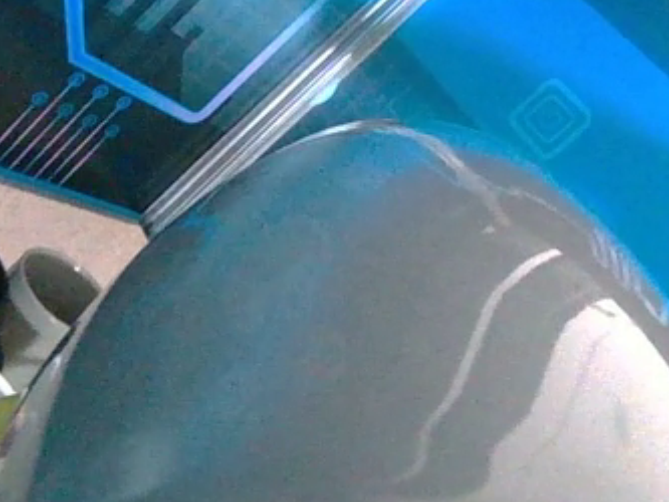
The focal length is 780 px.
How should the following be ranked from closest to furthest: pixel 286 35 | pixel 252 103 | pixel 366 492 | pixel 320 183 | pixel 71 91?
pixel 366 492
pixel 320 183
pixel 71 91
pixel 286 35
pixel 252 103

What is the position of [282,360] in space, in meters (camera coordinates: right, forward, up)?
(-0.004, 0.062, -0.008)

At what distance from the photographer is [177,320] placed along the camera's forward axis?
70mm

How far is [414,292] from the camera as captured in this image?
0.068 m

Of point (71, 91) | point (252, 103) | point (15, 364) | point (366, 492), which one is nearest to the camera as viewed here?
point (366, 492)

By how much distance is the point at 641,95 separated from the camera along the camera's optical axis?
0.827 m

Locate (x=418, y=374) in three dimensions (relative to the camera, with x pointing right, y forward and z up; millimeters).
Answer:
(6, 60, -9)

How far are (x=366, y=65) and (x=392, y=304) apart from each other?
0.962m

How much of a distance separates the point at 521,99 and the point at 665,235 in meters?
0.225

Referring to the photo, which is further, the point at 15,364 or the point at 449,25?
the point at 449,25

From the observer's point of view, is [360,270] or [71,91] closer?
[360,270]

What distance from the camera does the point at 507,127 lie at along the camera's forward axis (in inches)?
35.23

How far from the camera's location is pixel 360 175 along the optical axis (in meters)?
0.085

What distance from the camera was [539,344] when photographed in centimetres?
6.6

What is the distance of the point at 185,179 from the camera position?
1.058 meters

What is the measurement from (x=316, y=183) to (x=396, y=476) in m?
0.039

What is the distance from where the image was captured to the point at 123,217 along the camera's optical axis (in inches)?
39.86

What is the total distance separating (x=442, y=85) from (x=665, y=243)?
0.321m

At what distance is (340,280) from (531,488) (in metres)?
0.024

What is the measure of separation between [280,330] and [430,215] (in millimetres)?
21

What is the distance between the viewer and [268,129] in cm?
102.8

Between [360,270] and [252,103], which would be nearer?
[360,270]

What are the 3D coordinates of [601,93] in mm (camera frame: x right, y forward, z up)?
(299, 849, 176)
